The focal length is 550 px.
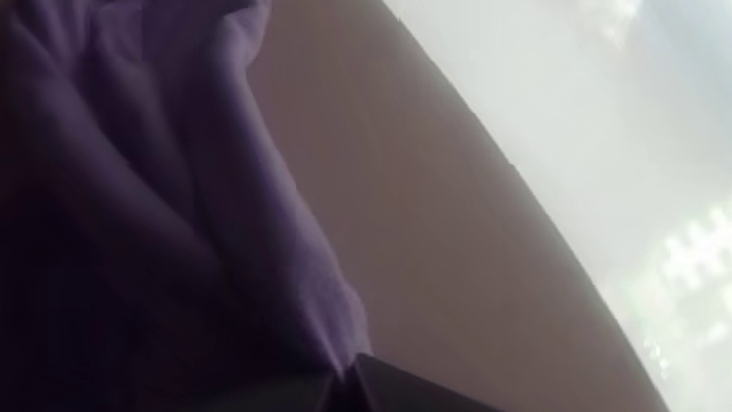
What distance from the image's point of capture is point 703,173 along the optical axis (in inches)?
18.76

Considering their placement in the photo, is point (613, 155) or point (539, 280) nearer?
point (539, 280)

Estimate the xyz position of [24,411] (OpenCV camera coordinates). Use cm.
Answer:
(-16.1, 9.6, 21.2)

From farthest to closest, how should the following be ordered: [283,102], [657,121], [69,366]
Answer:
[657,121] > [283,102] > [69,366]

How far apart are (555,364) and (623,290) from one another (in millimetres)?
216

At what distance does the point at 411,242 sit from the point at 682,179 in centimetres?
31.5

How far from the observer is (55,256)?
249mm

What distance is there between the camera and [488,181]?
1.460 ft

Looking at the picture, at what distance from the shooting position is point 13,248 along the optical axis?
249mm

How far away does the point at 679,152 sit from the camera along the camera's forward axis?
0.490m

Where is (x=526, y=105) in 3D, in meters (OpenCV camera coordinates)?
(0.178, -0.111, 0.587)

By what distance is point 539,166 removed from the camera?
0.594 meters

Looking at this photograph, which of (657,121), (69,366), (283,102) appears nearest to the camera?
(69,366)

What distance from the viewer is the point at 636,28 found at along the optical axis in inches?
19.26

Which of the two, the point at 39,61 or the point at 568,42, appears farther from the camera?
the point at 568,42

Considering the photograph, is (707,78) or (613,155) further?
(613,155)

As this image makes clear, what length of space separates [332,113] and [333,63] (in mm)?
56

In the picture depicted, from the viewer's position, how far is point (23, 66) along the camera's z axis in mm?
224

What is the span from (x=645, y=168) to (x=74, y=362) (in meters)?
0.530

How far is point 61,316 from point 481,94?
0.504 m

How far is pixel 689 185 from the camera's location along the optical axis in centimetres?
49.1

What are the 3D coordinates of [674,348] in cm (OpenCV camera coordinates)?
(33.5, 15.1, 51.7)

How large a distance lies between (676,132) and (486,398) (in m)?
0.338
